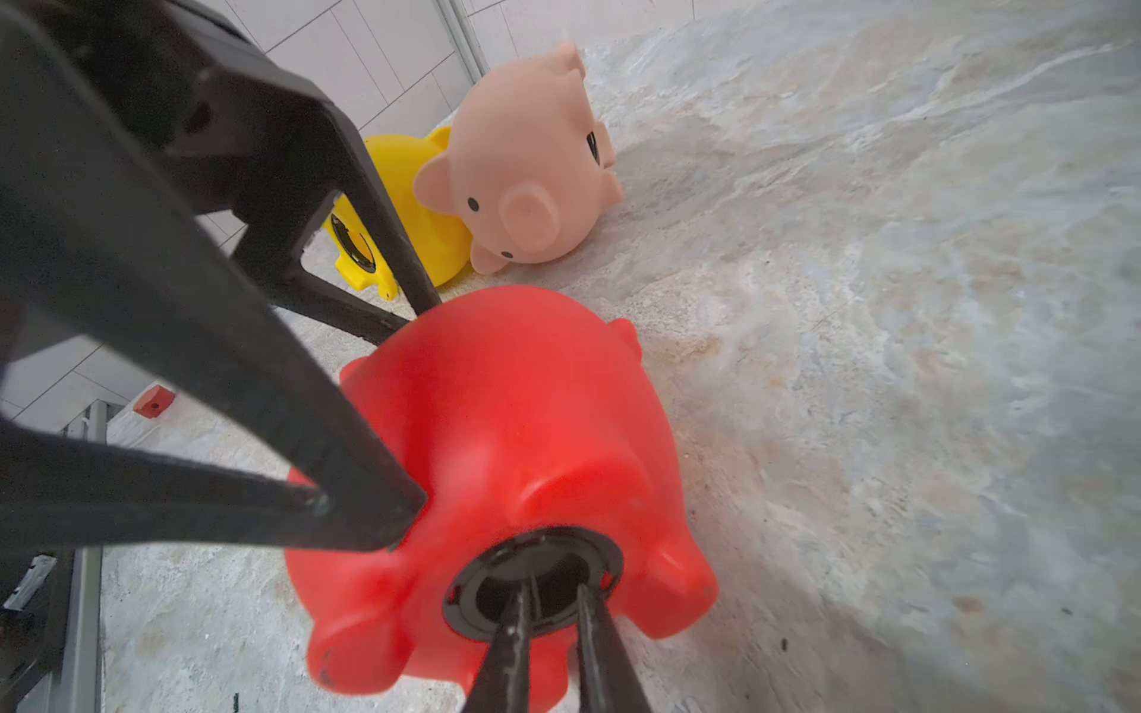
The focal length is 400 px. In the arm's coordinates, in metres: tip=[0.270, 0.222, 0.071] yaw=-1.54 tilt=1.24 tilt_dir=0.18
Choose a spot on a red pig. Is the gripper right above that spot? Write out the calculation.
Red pig: at (513, 420)
Going straight down, the gripper lands at: (555, 607)
Error right in the image: about 0.005 m (as if seen from straight overhead; perspective puts the point's pixel left of the landing spot)
Error up in the image: about 0.025 m
Image right, in the arm's axes = (cos(yaw), sin(yaw)) = (cos(-1.54), sin(-1.54)) = (0.031, -1.000)
Image up, in the arm's axes = (-sin(yaw), cos(yaw)) = (1.000, 0.031)
Move = error right * image right + error up * image up = 0.005 * (0.031, -1.000) + 0.025 * (1.000, 0.031) = (0.025, -0.004) m
Goal = tip + move = (0.270, 0.222) + (0.025, -0.004) = (0.295, 0.218) m
Length of the move = sqrt(0.025^2 + (-0.004)^2) = 0.025 m
Lined up (within 0.02 m)? 0.025 >= 0.02, so no
